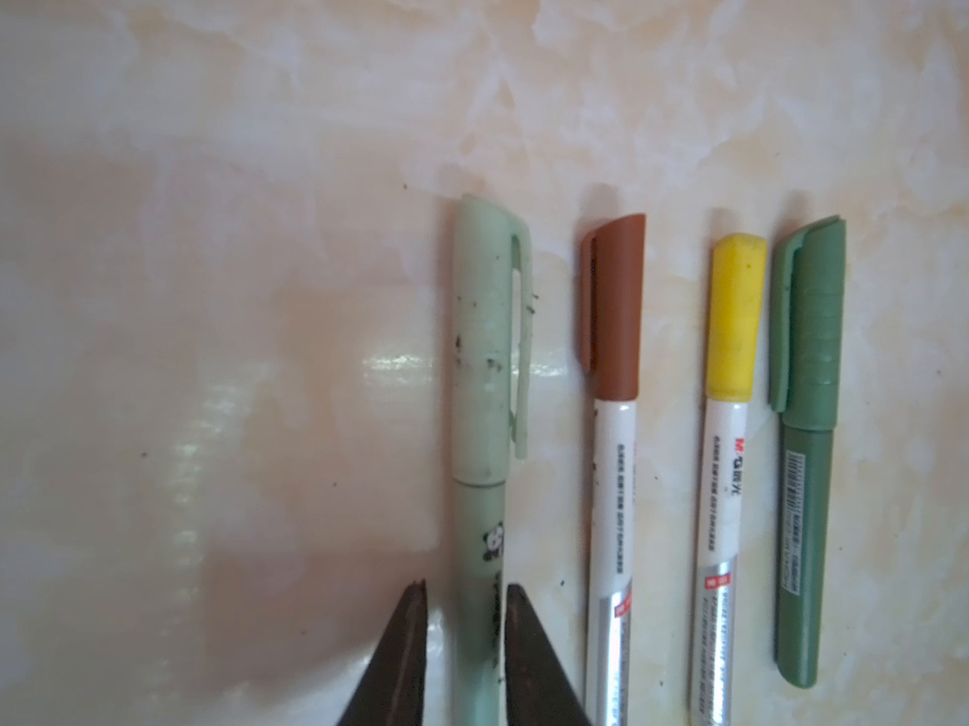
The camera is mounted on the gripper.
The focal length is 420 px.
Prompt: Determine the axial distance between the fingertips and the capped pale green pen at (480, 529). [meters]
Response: 0.008 meters.

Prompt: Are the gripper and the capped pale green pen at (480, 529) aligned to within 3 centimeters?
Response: Yep.

